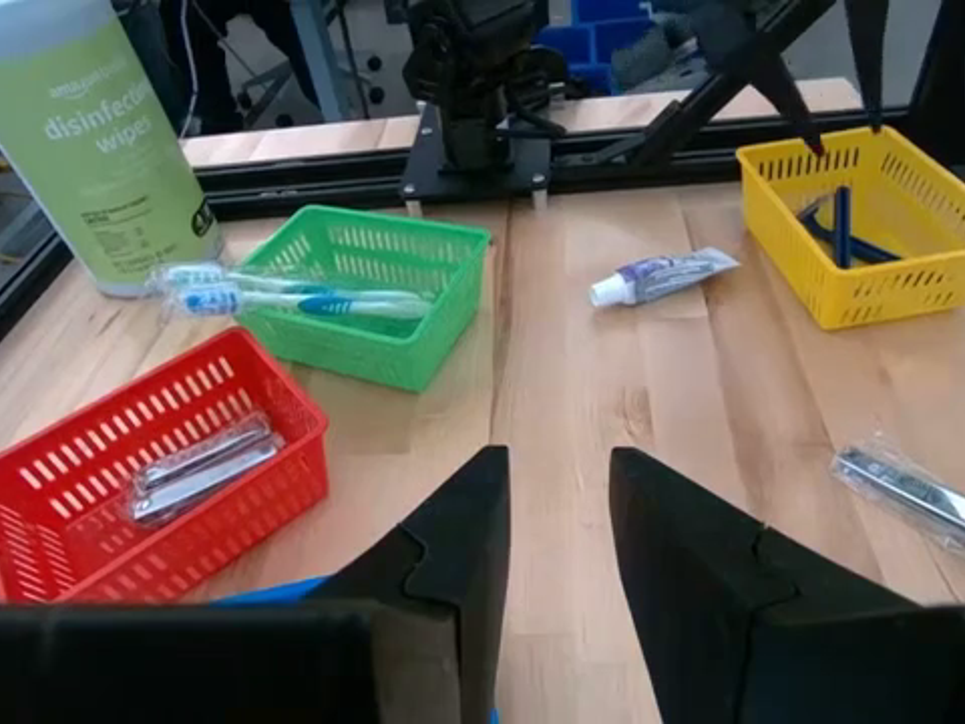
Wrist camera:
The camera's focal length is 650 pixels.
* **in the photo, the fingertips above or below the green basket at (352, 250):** Below.
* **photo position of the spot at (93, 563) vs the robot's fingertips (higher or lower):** Lower.
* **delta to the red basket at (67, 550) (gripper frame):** 24.3 cm left; 15.3 cm down; 19.2 cm forward.
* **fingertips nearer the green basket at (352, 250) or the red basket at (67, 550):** The red basket.
